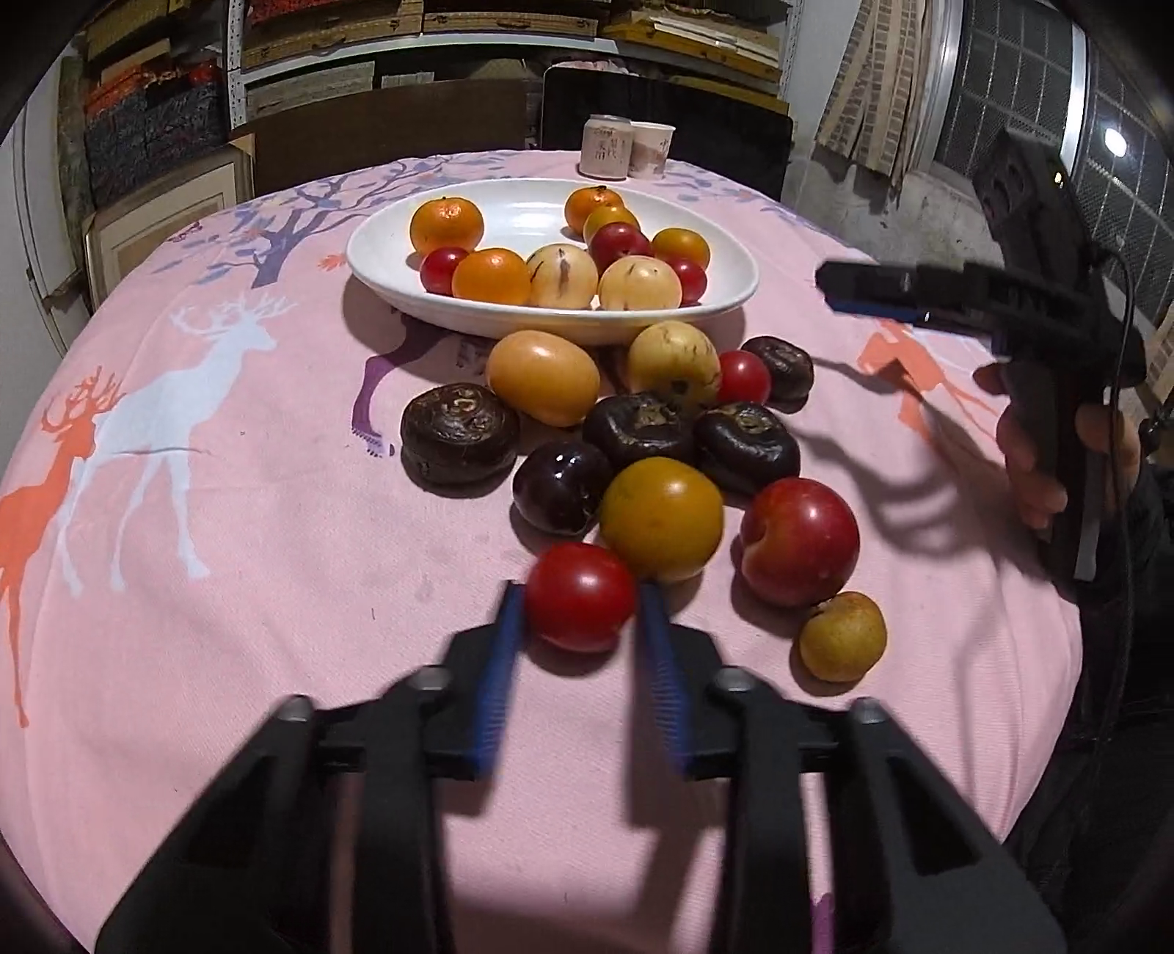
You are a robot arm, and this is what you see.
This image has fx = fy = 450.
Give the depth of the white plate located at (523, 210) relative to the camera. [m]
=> 0.322 metres.
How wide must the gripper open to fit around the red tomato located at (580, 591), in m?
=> 0.026 metres.
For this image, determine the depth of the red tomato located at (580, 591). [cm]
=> 10.6 centimetres.
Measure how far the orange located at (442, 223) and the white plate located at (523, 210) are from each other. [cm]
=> 12.2 centimetres.
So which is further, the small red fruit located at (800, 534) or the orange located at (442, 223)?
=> The orange.
